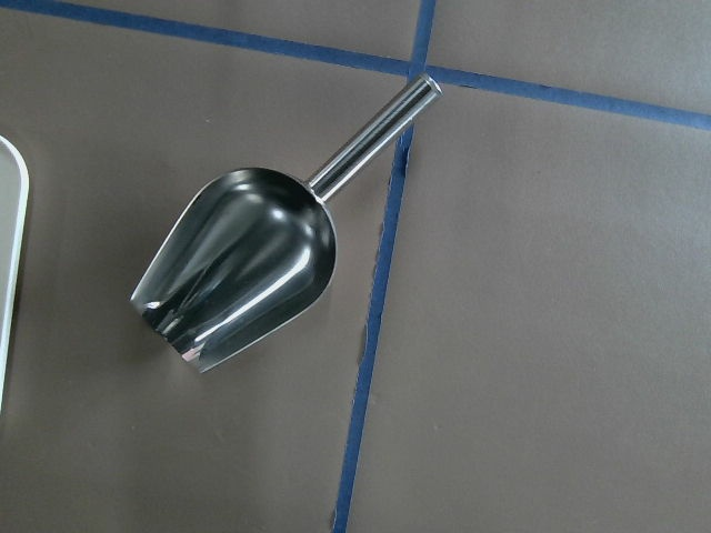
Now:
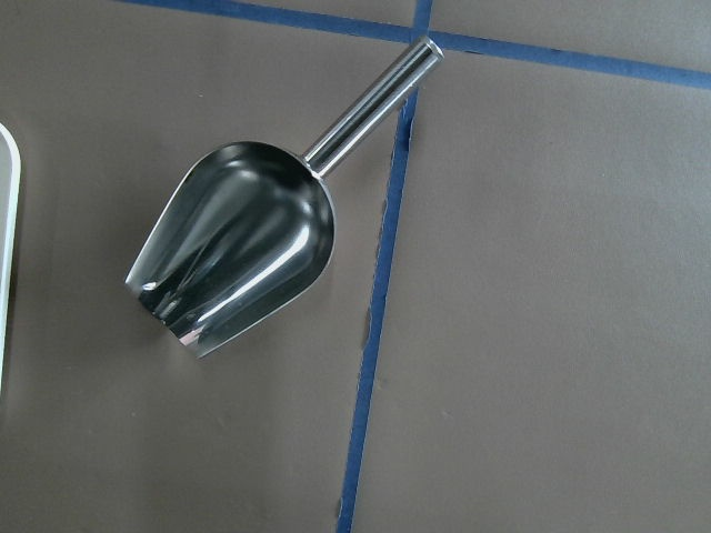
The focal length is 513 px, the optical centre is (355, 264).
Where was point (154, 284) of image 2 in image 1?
[158, 303]
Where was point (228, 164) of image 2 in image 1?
[234, 188]
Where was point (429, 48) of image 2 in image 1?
[428, 85]
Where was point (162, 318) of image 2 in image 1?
[164, 334]
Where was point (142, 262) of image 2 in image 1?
[148, 280]
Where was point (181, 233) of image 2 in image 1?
[187, 253]
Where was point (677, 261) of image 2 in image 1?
[654, 285]
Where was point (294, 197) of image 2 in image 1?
[297, 220]
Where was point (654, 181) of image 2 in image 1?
[634, 210]
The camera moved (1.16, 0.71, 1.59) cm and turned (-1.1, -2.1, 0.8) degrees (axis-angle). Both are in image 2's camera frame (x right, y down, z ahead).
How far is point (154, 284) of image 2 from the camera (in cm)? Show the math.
Same point in image 1: (158, 303)
Lens distortion: small
With the camera's turn undone = (158, 303) rotated by (1.1, 2.1, -0.8) degrees = (180, 295)
Disparity in x = 180 - 154 = 26 px
Pixels from centre = 180 - 355 = -175 px
Depth = (focal length * move right - pixels from centre * move ahead) / disparity = (513 * 1.16 - (-175) * 1.59) / 26 = (595.08 - (-278.25)) / 26 = 873.33 / 26 = 33.6 cm
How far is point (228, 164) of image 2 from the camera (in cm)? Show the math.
Same point in image 1: (234, 188)
Lens distortion: small
With the camera's turn undone = (234, 188) rotated by (1.1, 2.1, -0.8) degrees = (252, 180)
Disparity in x = 252 - 228 = 24 px
Pixels from centre = 252 - 355 = -103 px
Depth = (focal length * move right - pixels from centre * move ahead) / disparity = (513 * 1.16 - (-103) * 1.59) / 24 = (595.08 - (-163.77)) / 24 = 758.85 / 24 = 31.6 cm
